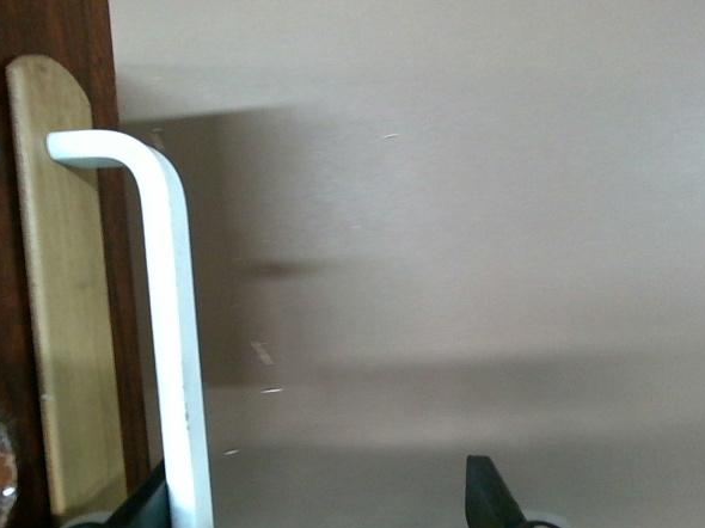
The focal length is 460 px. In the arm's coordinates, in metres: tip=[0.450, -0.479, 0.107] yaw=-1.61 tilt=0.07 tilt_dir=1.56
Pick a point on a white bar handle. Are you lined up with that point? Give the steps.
White bar handle: at (84, 148)
Where the gripper would land: (355, 378)
Gap right in the picture ~ -0.062 m
Gap up in the picture ~ 0.107 m
Picture right, in the arm's axes = (cos(yaw), sin(yaw)) = (cos(-1.61), sin(-1.61)) = (-0.039, -0.999)
Picture up, in the arm's axes = (-sin(yaw), cos(yaw)) = (0.999, -0.039)
Move = gap right * picture right + gap up * picture up = -0.062 * (-0.039, -0.999) + 0.107 * (0.999, -0.039) = (0.109, 0.058) m
Target = tip + move = (0.450, -0.479) + (0.109, 0.058) = (0.559, -0.421) m
Distance to move = sqrt(0.109**2 + 0.058**2) = 0.123 m
Lined up (within 0.02 m)? 0.123 >= 0.02, so no
